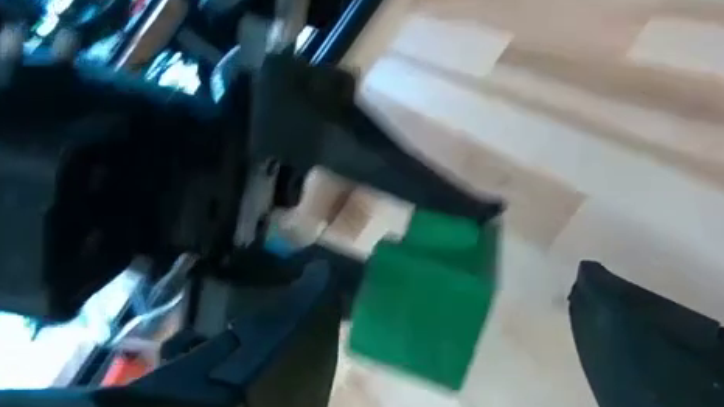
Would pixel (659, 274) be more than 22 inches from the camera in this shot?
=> no
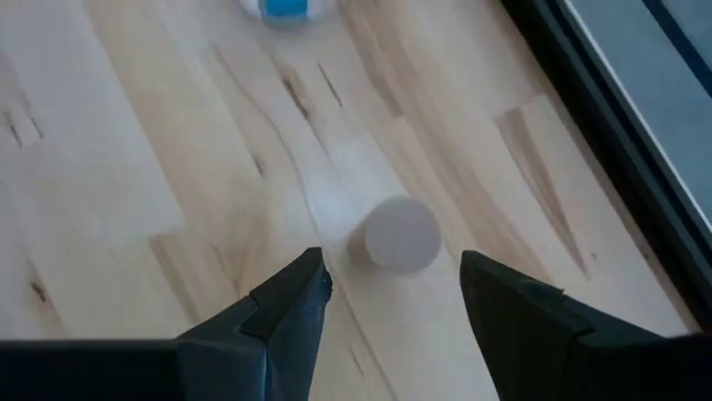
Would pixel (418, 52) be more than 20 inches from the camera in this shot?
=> no
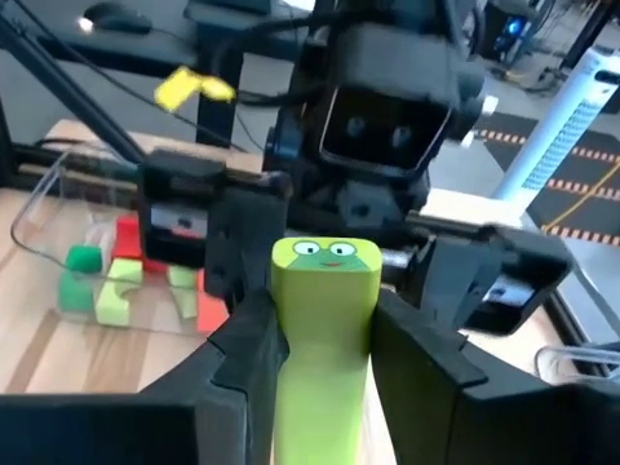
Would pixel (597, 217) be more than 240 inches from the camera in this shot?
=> no
